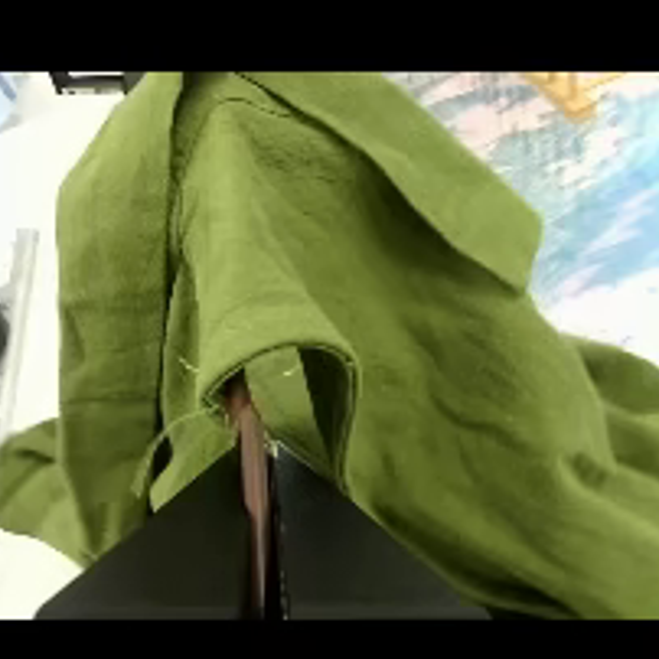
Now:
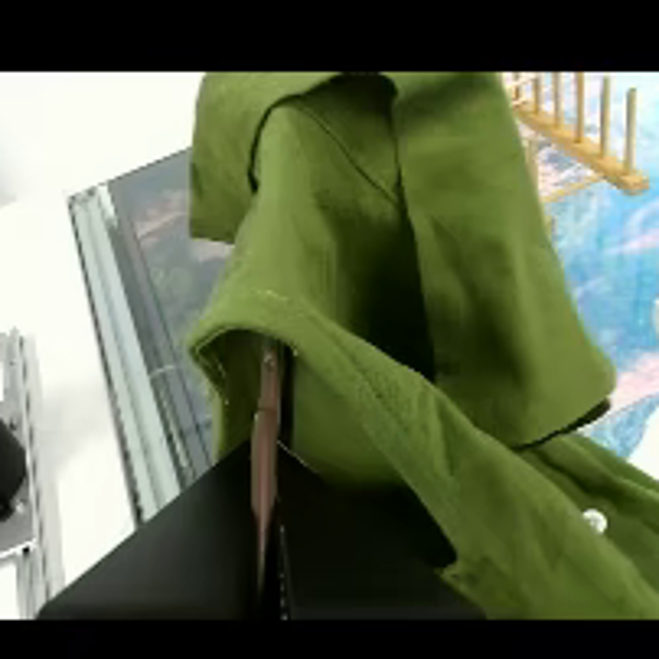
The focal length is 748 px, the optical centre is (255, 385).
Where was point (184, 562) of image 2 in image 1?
on the gripper
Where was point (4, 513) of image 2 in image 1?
out of view
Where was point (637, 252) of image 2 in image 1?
out of view
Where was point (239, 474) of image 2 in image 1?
on the gripper
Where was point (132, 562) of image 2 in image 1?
on the gripper
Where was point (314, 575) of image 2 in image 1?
on the gripper
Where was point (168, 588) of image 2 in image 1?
on the gripper
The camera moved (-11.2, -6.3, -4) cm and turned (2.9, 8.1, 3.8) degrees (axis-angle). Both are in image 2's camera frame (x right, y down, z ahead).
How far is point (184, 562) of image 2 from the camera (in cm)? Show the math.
Match in image 1: it moves with the camera, so can't triangulate
Depth ≈ 10.9 cm
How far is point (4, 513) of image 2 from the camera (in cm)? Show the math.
Match in image 1: out of view, so can't triangulate
Depth ≈ 65.6 cm
